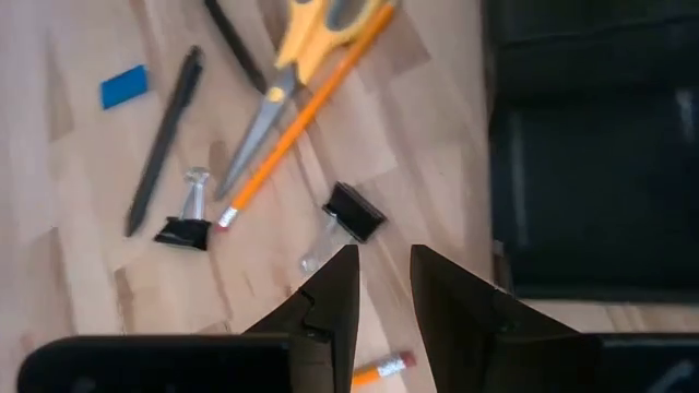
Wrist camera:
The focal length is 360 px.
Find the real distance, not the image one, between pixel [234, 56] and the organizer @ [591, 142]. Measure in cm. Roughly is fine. 23
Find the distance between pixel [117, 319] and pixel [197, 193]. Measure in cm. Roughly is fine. 11
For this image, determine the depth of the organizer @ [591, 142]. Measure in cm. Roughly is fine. 17
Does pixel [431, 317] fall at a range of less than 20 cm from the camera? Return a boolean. True
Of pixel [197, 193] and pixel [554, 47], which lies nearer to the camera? pixel [554, 47]
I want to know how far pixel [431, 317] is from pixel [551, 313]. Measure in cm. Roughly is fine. 12
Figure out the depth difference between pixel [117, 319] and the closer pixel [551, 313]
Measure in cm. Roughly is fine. 7
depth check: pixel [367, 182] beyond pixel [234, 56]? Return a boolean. False
